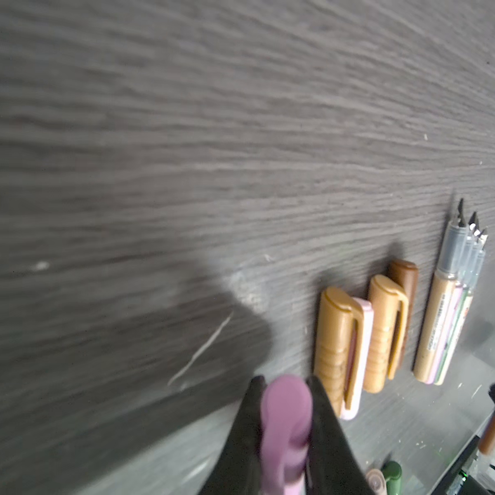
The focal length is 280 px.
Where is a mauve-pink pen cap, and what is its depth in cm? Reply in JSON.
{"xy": [284, 411], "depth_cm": 6.5}
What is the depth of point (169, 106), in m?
0.057
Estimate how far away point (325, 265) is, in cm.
10.3
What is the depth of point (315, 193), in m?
0.088
